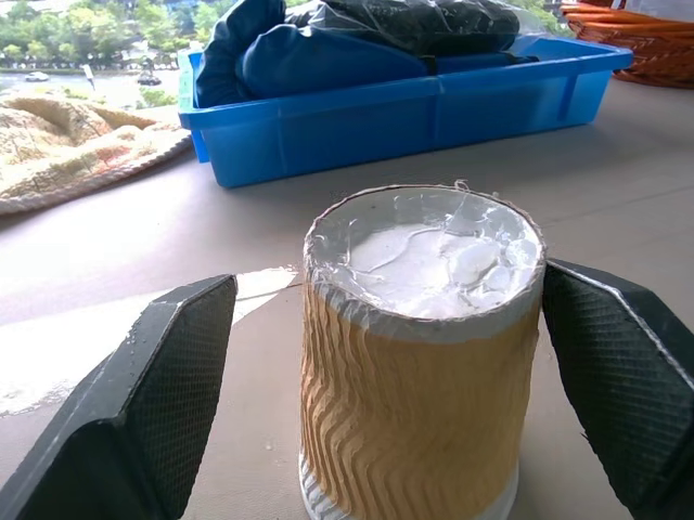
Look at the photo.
In this picture, how far from the camera is pixel <308, 359>?
a) 99 millimetres
b) 70 millimetres
a
how far pixel <484, 374> from pixel <292, 105>
a) 151 millimetres
b) 407 millimetres
c) 669 millimetres
d) 248 millimetres
d
depth from camera for pixel <506, 457>
a) 144 millimetres
b) 98 millimetres
b
Estimate the distance between the camera and pixel <172, 411>.
a) 66 millimetres
b) 128 millimetres
c) 482 millimetres
d) 249 millimetres
a
When you look at this picture and think about how far things are from the camera, which would you say is nearer, pixel <292, 105> or pixel <545, 466>?
a) pixel <292, 105>
b) pixel <545, 466>
b
